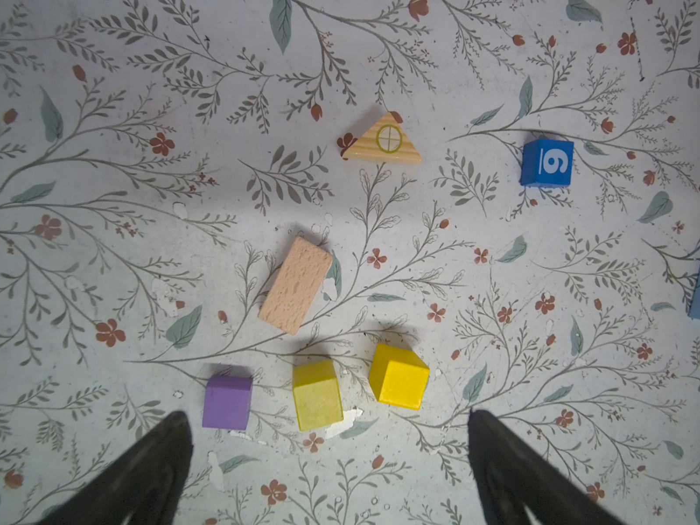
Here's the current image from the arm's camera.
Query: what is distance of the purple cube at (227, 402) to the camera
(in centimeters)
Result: 19.9 centimeters
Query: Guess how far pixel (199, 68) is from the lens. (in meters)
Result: 0.194 meters
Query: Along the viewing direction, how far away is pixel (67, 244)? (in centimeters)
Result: 18.8 centimeters
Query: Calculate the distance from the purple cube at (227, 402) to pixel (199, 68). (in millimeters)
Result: 214 millimeters
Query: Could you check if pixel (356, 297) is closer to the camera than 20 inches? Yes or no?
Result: yes
